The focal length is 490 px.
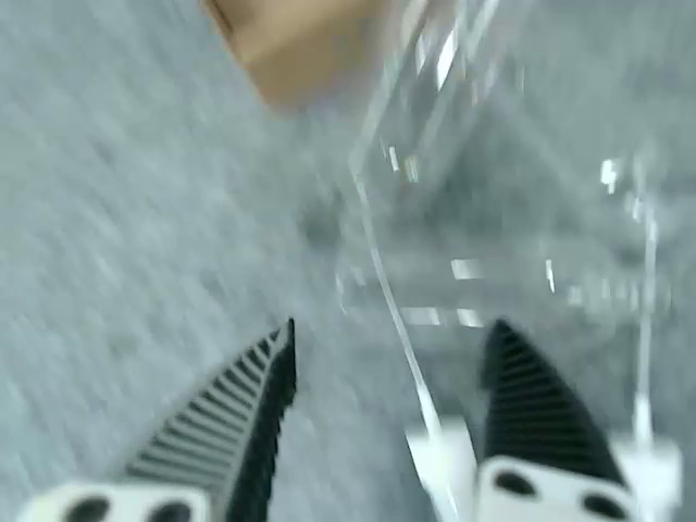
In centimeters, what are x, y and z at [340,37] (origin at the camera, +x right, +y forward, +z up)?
(-0.2, 19.7, 9.3)

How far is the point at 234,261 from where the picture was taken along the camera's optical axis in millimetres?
227

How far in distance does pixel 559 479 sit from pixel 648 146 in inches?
6.34

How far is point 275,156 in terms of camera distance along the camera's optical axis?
227mm

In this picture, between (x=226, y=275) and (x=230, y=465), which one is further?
(x=226, y=275)

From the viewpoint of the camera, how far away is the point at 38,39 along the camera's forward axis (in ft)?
0.887

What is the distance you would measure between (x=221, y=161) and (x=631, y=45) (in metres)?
0.178

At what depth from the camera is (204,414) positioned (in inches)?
3.77

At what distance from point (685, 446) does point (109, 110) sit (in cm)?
29.2

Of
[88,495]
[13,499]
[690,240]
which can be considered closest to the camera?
[88,495]

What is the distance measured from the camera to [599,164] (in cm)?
19.1

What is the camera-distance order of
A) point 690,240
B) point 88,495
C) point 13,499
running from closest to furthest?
1. point 88,495
2. point 690,240
3. point 13,499

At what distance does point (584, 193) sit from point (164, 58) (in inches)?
8.22

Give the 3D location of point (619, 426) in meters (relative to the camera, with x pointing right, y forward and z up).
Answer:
(0.103, 0.187, -0.060)

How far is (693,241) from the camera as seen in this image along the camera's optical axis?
0.581 ft

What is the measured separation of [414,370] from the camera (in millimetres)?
201

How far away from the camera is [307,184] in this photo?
0.223 meters

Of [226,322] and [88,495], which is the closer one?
[88,495]

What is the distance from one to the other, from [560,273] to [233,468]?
0.499ft

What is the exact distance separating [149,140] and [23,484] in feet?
0.600

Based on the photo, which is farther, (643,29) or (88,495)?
(643,29)

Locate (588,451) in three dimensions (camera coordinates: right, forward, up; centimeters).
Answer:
(3.9, 7.9, -2.9)

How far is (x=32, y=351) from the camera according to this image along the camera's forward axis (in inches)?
9.69
